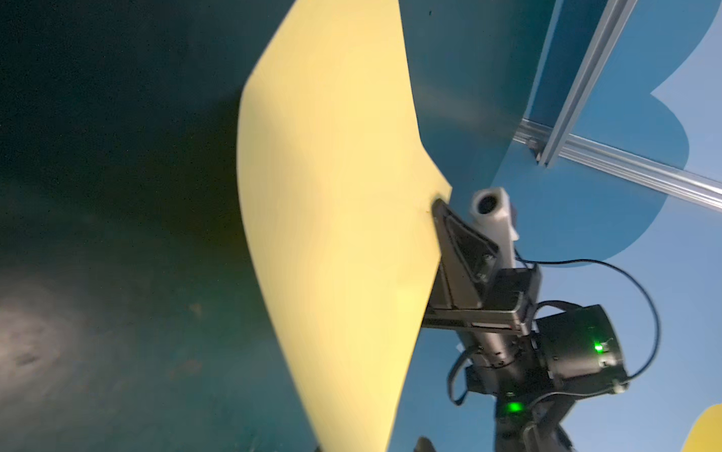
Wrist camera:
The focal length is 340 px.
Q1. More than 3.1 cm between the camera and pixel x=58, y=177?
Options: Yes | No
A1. Yes

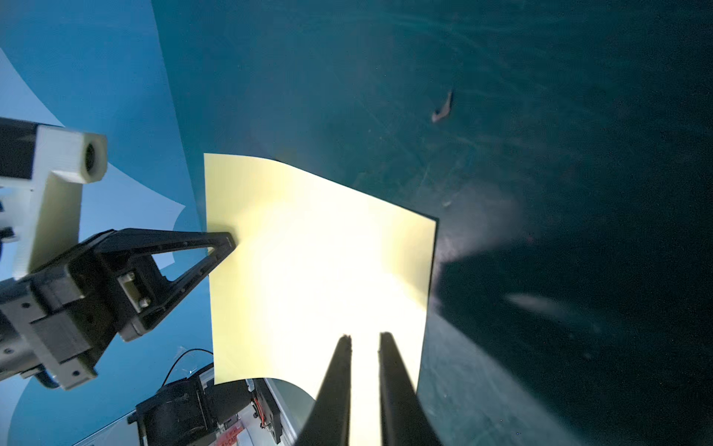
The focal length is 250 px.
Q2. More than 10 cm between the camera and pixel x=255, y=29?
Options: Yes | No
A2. Yes

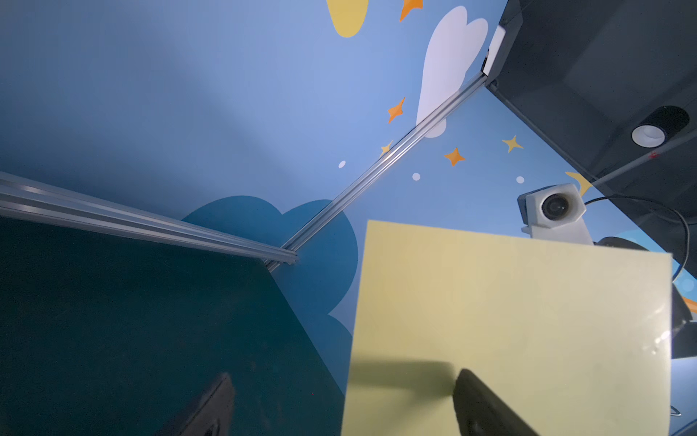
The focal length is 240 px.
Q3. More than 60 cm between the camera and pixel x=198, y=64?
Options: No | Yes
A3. No

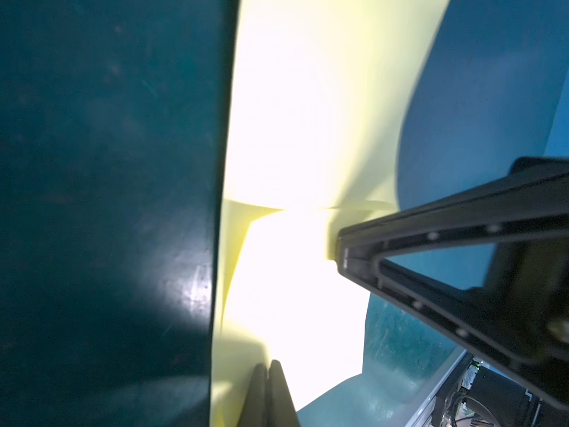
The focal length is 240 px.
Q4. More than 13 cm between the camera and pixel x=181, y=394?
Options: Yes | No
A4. No

